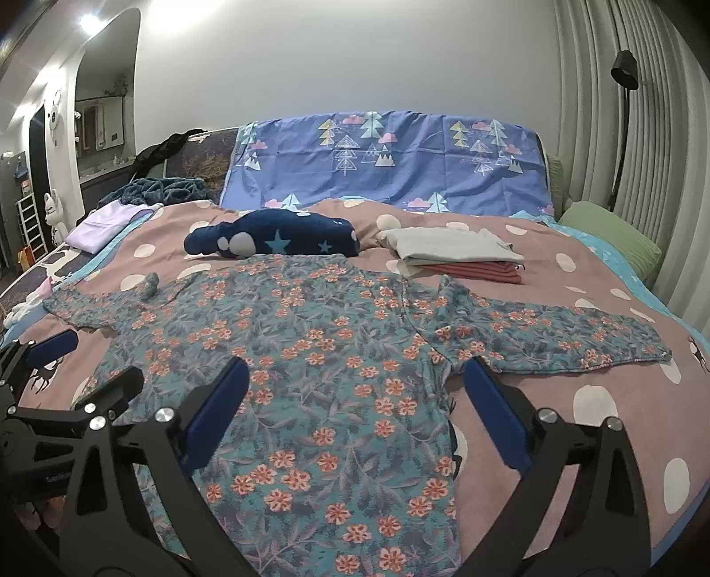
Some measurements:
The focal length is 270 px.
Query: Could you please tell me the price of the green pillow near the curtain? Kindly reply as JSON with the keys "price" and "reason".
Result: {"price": null, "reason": "The price can't be told from the photo."}
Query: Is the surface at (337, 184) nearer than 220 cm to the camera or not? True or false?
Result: True.
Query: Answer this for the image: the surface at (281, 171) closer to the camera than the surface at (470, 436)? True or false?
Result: False.
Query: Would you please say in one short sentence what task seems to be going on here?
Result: A robot seems to be folding clothes on a bed.
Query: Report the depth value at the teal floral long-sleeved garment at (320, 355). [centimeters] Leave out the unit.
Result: 29.0
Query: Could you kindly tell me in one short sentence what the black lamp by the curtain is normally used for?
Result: It is normally used to light up a room.
